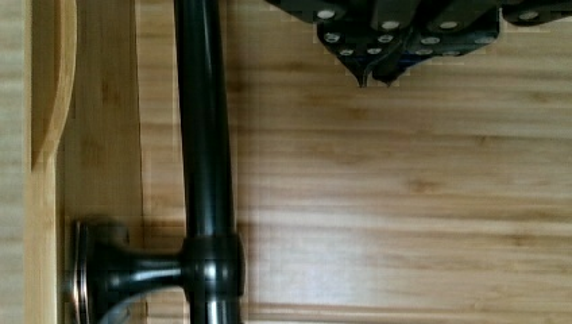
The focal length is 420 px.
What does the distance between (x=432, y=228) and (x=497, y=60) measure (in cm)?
11.3

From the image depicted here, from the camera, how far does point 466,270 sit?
0.796 ft

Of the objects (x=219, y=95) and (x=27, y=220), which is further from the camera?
(x=219, y=95)

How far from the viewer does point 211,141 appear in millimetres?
196

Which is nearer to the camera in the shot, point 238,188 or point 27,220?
point 27,220

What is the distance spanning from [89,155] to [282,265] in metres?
0.121

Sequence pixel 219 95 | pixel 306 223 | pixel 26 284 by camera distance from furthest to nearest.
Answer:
pixel 306 223 > pixel 219 95 > pixel 26 284

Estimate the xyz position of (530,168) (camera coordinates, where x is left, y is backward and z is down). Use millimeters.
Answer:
(-143, -250, 6)

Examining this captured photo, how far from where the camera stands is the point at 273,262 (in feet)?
0.806

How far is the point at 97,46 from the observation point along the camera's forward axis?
0.695ft

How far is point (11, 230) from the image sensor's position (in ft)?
0.810

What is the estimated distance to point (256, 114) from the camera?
25.9 centimetres

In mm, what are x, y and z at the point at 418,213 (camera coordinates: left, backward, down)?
(-75, -248, 33)

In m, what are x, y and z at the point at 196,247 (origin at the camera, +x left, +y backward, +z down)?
(0.042, -0.184, 0.040)

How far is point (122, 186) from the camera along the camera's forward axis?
224 millimetres

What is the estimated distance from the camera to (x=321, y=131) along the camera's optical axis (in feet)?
0.842

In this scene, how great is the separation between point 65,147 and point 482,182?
0.727ft

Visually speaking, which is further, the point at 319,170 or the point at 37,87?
the point at 319,170

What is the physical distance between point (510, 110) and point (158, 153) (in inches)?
8.58

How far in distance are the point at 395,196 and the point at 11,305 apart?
0.233 meters

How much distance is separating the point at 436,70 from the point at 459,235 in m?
0.101

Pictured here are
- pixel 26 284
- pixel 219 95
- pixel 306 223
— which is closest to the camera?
pixel 26 284

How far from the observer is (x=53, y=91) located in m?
0.174
